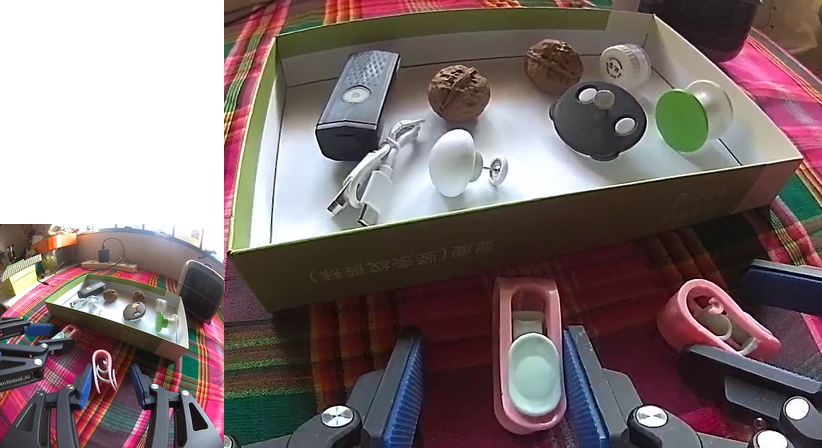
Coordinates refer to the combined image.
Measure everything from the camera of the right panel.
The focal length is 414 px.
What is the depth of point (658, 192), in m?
0.137
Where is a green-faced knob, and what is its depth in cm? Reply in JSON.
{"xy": [691, 116], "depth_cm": 18.2}
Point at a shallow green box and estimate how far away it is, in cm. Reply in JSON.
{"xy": [493, 247], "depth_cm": 13.4}
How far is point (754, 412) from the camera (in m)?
0.095
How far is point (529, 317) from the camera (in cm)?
12.9
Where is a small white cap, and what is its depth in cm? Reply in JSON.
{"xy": [624, 63], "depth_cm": 21.3}
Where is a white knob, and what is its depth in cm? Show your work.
Location: (454, 161)
Endpoints: (457, 129), (472, 181)
Span in pixels = √((472 - 457)² + (181 - 129)²) = 54 px
Real span ≈ 2.1 cm
Depth = focal length × real span / span in pixels = 414 × 2.1 / 54 = 16.1 cm
